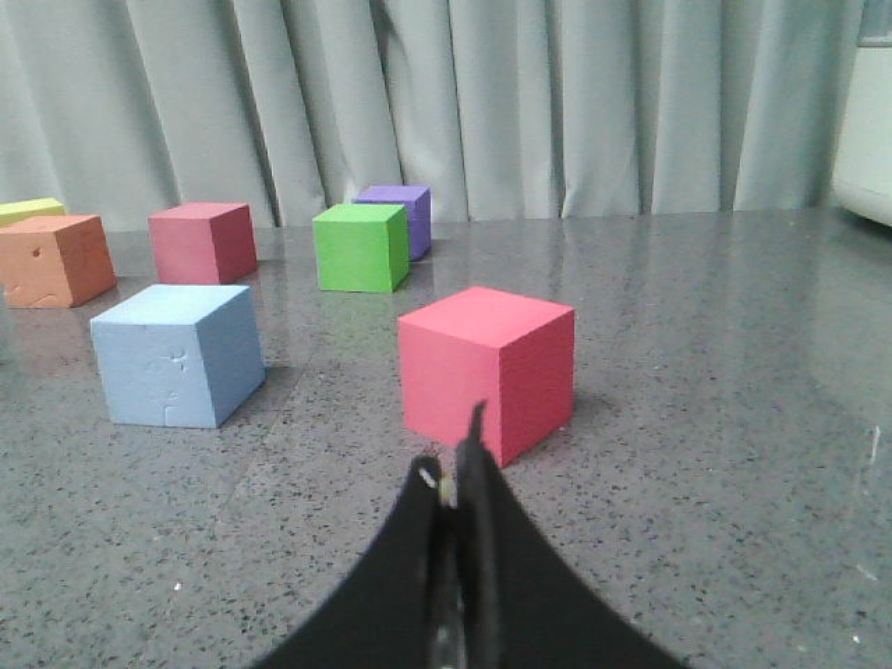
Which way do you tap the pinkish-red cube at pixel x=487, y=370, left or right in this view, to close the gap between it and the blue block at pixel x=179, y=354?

left

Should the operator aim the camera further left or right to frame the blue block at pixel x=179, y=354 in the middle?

left

